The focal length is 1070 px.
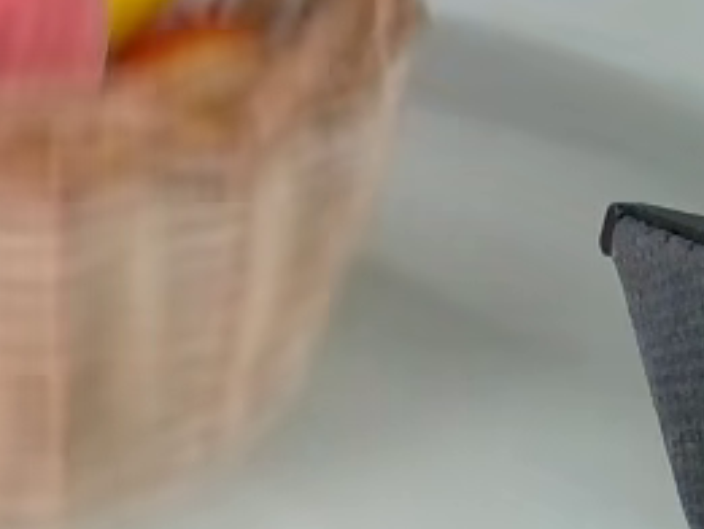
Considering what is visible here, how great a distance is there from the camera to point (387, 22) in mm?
204

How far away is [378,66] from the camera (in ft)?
0.648

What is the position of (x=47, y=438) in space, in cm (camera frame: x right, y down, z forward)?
(-5.2, 3.0, 18.2)

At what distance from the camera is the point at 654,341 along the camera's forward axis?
0.105 m

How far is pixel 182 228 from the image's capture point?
165 millimetres

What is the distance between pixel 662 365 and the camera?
0.103 metres

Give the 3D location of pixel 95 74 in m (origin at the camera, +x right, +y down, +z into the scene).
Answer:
(-0.043, -0.032, 0.174)

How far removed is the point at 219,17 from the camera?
24.5cm

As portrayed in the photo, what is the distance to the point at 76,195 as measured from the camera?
0.147 m

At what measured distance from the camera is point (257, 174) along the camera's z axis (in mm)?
169

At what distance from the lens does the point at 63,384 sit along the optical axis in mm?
172
